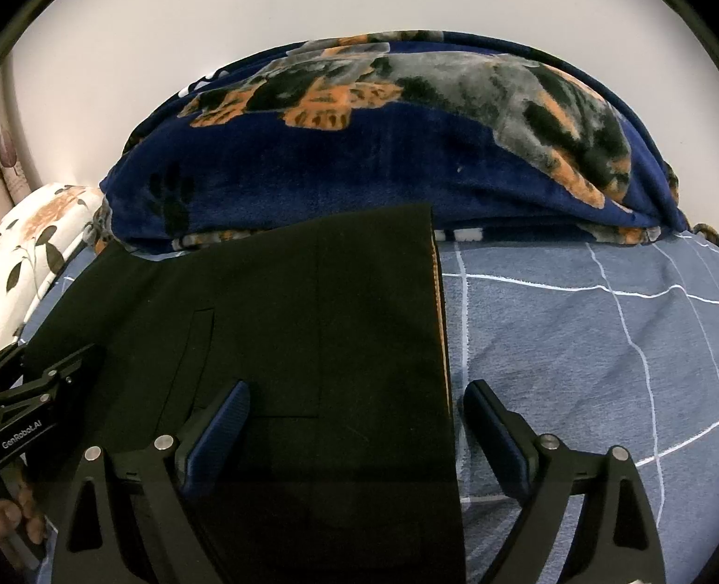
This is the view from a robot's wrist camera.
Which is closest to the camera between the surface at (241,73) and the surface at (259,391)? surface at (259,391)
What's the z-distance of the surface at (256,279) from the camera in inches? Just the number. 5
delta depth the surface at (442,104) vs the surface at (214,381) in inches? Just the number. 1
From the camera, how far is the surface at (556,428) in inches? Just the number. 4
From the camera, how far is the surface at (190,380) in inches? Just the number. 5
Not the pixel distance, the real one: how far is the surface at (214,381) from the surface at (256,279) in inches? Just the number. 2
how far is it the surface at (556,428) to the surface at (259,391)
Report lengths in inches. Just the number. 5
